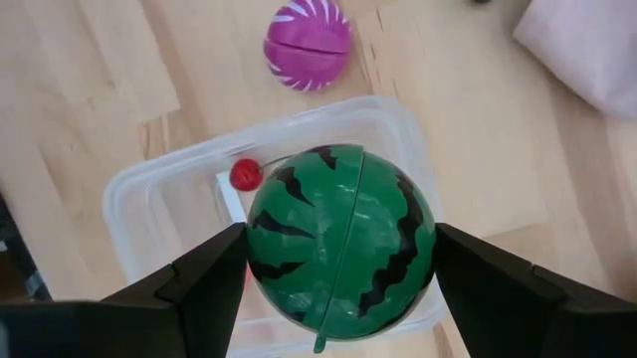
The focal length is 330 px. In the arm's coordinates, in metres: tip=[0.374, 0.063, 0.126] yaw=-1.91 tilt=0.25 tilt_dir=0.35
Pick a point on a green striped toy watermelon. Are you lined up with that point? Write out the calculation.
Green striped toy watermelon: at (341, 237)
Where the gripper would land: (346, 236)
Gap right in the image ~ 0.000 m
Gap up in the image ~ 0.007 m
Image right, in the arm's axes = (cos(yaw), sin(yaw)) = (cos(-1.91), sin(-1.91)) = (-0.333, -0.943)
Image up, in the arm's axes = (-sin(yaw), cos(yaw)) = (0.943, -0.333)
Move = gap right * image right + gap up * image up = 0.000 * (-0.333, -0.943) + 0.007 * (0.943, -0.333) = (0.007, -0.002) m
New position = tip + move = (0.374, 0.063) + (0.007, -0.002) = (0.381, 0.061) m
Length of the move = sqrt(0.007**2 + (-0.002)**2) = 0.007 m
Lined up (within 0.02 m)? 0.007 < 0.02, so yes
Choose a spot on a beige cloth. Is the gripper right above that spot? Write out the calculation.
Beige cloth: at (578, 33)
Where the gripper would land: (346, 236)
Gap right in the image ~ 0.127 m
Gap up in the image ~ 0.090 m
Image right, in the arm's axes = (cos(yaw), sin(yaw)) = (cos(-1.91), sin(-1.91)) = (-0.333, -0.943)
Image up, in the arm's axes = (-sin(yaw), cos(yaw)) = (0.943, -0.333)
Move = gap right * image right + gap up * image up = 0.127 * (-0.333, -0.943) + 0.090 * (0.943, -0.333) = (0.043, -0.150) m
New position = tip + move = (0.374, 0.063) + (0.043, -0.150) = (0.417, -0.087) m
Length of the move = sqrt(0.043**2 + (-0.150)**2) = 0.156 m
Lined up (within 0.02 m)? 0.156 >= 0.02, so no
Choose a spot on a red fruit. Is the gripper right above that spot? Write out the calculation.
Red fruit: at (246, 173)
Where the gripper would land: (346, 236)
Gap right in the image ~ -0.078 m
Gap up in the image ~ 0.003 m
Image right, in the arm's axes = (cos(yaw), sin(yaw)) = (cos(-1.91), sin(-1.91)) = (-0.333, -0.943)
Image up, in the arm's axes = (-sin(yaw), cos(yaw)) = (0.943, -0.333)
Move = gap right * image right + gap up * image up = -0.078 * (-0.333, -0.943) + 0.003 * (0.943, -0.333) = (0.029, 0.073) m
New position = tip + move = (0.374, 0.063) + (0.029, 0.073) = (0.403, 0.136) m
Length of the move = sqrt(0.029**2 + 0.073**2) = 0.079 m
Lined up (within 0.02 m)? 0.079 >= 0.02, so no
